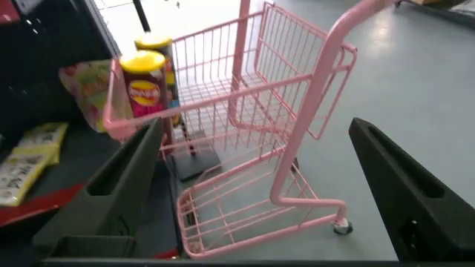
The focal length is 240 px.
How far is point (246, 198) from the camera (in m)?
1.105
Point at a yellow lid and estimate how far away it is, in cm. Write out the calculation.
Pixel: (145, 61)
Endpoints: (121, 67), (163, 56)
Apparent span = √((163 − 121)² + (67 − 56)²) = 43 px
Physical span ≈ 6.5 cm
Depth = focal length × physical span / apparent span = 240 × 6.5 / 43 = 36.3 cm
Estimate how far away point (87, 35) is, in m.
0.668
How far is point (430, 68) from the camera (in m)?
1.737
